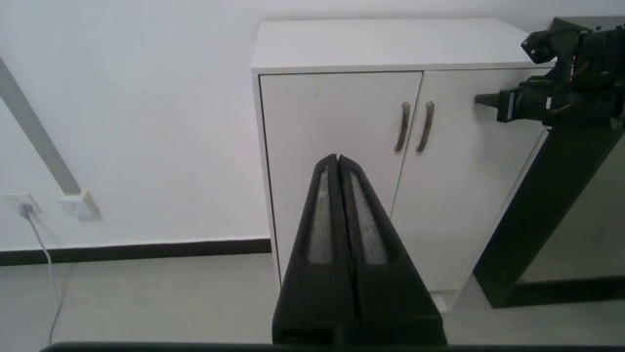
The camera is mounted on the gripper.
In camera coordinates, the cabinet at x=391, y=44 has a depth of 48.5 centimetres.
The surface at x=353, y=55 is at a depth of 44.7 centimetres.
Of the surface at x=385, y=94 and the surface at x=571, y=79, the more distant from the viewpoint is the surface at x=385, y=94.
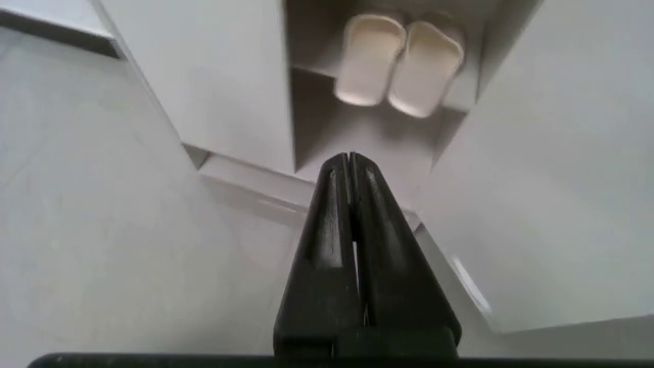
In camera coordinates, the surface at x=582, y=333 has a depth of 65.1 centimetres.
The surface at x=268, y=301 is at a depth of 67.8 centimetres.
Of the surface at x=461, y=30 and the surface at x=122, y=345, the more distant from the viewpoint is the surface at x=122, y=345.
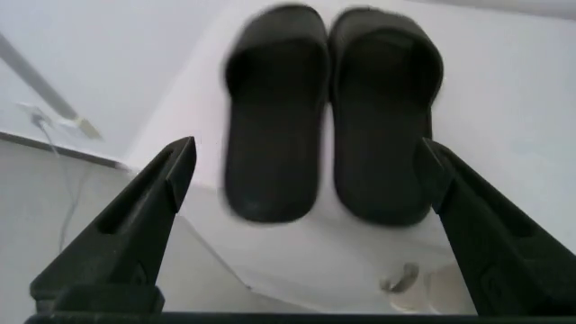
In camera coordinates, the surface at x=250, y=301 has a depth of 88.7 centimetres.
The surface at x=174, y=247 is at a depth of 94.2 centimetres.
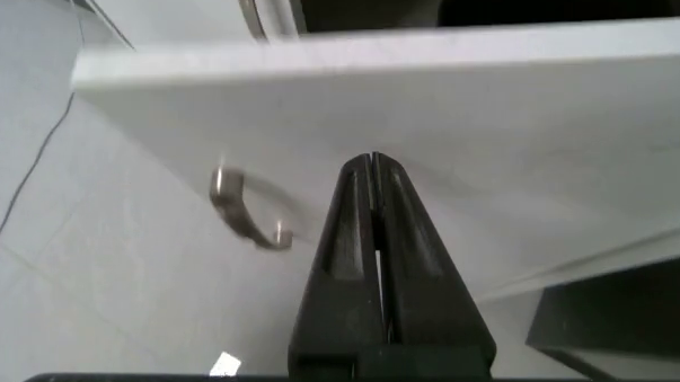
In camera coordinates, the surface at x=570, y=317 has a depth of 71.5 centimetres.
The surface at x=82, y=107 is at a depth of 106.4 centimetres.
